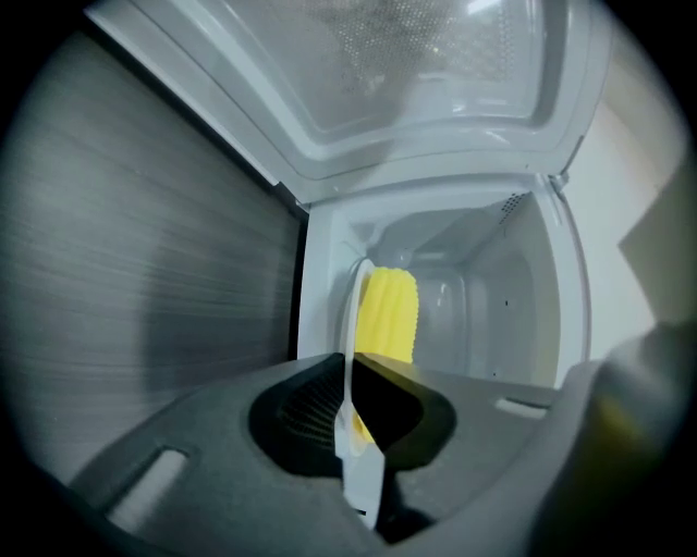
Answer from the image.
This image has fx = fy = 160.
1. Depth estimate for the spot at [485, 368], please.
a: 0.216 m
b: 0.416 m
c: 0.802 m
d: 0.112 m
a
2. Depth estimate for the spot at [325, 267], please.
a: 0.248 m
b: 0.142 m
b
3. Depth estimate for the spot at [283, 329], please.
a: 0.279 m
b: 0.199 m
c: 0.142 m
c
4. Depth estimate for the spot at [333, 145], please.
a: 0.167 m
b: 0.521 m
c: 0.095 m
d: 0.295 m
c
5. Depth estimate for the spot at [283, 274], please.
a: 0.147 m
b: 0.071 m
a
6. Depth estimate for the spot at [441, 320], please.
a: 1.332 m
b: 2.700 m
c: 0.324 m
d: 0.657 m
c
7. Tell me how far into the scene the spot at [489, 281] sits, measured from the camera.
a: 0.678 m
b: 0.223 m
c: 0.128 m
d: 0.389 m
b
